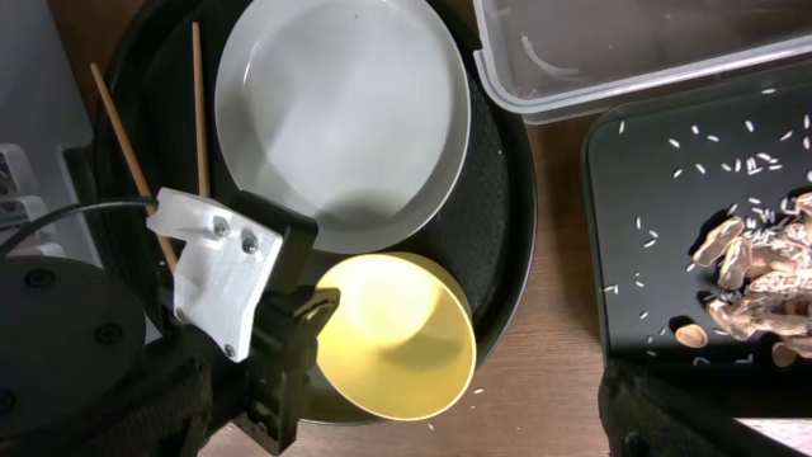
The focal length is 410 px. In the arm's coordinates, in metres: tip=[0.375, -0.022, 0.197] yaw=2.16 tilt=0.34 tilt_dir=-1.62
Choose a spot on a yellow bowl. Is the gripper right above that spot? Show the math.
Yellow bowl: pixel (396, 337)
Where the gripper would land: (482, 214)
Gap right in the picture ≈ -0.061 m
Gap up in the picture ≈ -0.101 m
Picture right, in the arm's axes = (cos(yaw), sin(yaw)) = (cos(2.16), sin(2.16)) = (-0.556, 0.831)
Picture up, in the arm's axes = (-sin(yaw), cos(yaw)) = (-0.831, -0.556)
Move = gap right × picture right + gap up × picture up = -0.061 × (-0.556, 0.831) + (-0.101) × (-0.831, -0.556) = (0.118, 0.005) m
New position = tip + move = (0.375, -0.022) + (0.118, 0.005) = (0.493, -0.017) m
Length of the move = √(0.118² + 0.005²) = 0.118 m
Lined up (within 0.02 m)? 0.118 ≥ 0.02, so no
